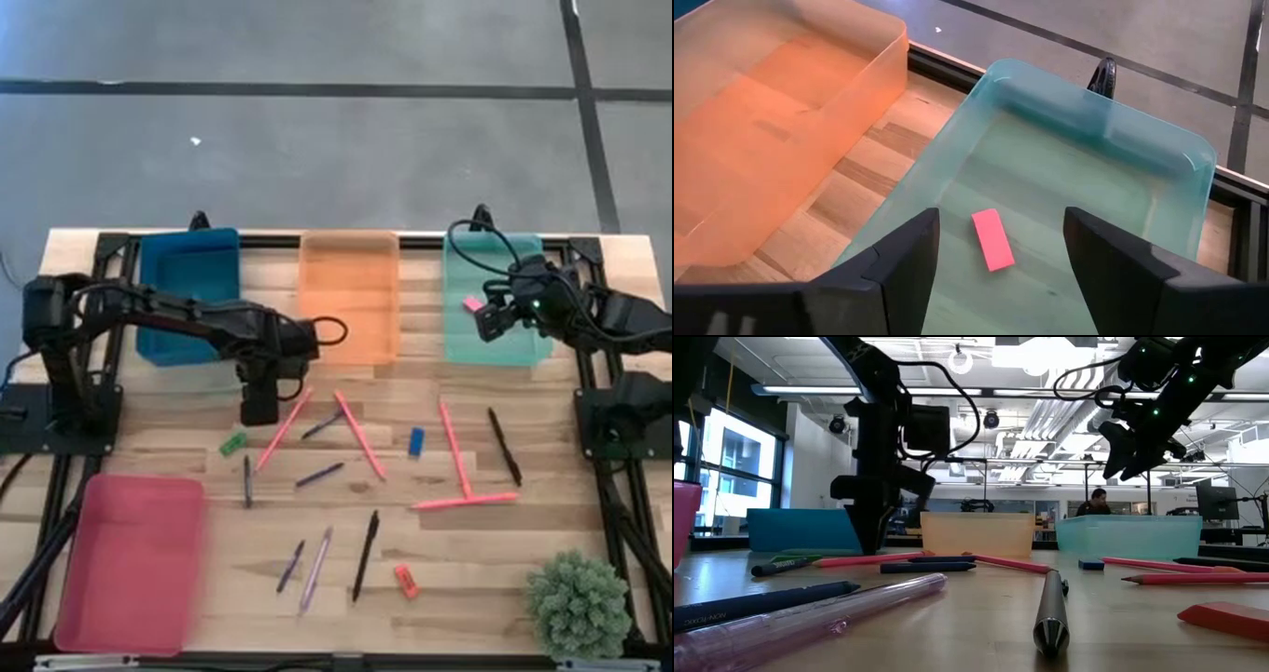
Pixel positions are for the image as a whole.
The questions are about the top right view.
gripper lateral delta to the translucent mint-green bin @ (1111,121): 10.5 centimetres right
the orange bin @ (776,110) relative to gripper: 21.7 centimetres left; 0.2 centimetres up; 21.3 centimetres forward
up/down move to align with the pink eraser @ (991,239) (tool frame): 8.3 centimetres down
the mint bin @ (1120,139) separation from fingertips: 20.4 centimetres
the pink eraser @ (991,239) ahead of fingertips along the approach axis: 11.0 centimetres
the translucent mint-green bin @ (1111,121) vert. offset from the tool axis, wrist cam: 0.2 centimetres up
